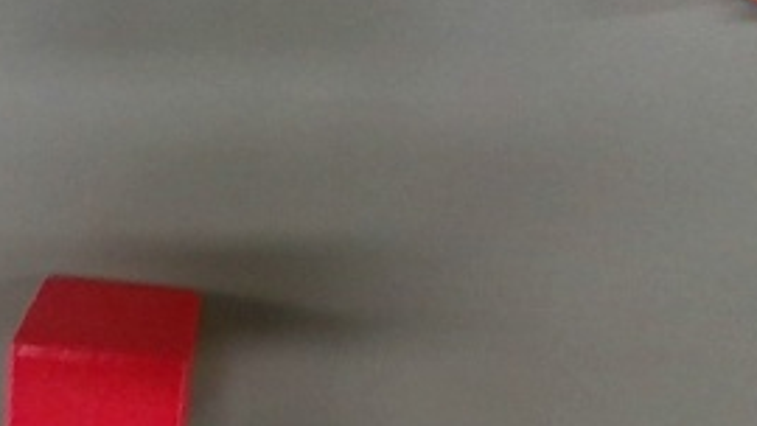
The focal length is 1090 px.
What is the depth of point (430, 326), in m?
0.343
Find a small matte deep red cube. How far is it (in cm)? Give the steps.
Location: (105, 393)
Opposite edges: (5, 383), (189, 402)
Apparent size = sqrt((189 - 5)**2 + (402 - 383)**2) = 185 px
Physical size ~ 5.0 cm
Depth = focal length * physical size / apparent size = 1090 * 5.0 / 185 = 29.5 cm
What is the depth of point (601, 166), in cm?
32.9
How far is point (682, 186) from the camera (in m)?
0.330
